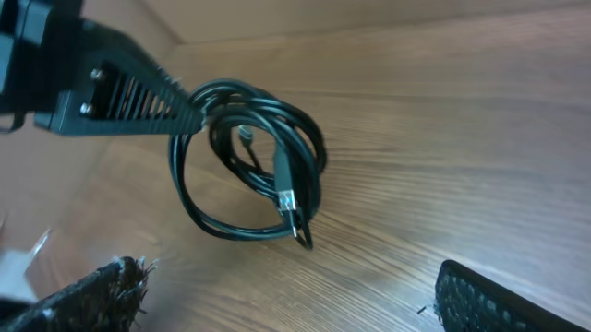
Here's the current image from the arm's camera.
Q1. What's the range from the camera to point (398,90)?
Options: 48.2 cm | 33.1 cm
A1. 48.2 cm

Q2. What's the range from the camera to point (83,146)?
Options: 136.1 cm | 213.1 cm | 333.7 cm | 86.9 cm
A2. 86.9 cm

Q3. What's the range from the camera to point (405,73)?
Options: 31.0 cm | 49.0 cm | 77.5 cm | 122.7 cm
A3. 49.0 cm

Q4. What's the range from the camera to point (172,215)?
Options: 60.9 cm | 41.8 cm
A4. 60.9 cm

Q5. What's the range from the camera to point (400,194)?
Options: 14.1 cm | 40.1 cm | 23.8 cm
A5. 40.1 cm

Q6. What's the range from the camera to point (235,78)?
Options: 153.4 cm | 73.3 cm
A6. 73.3 cm

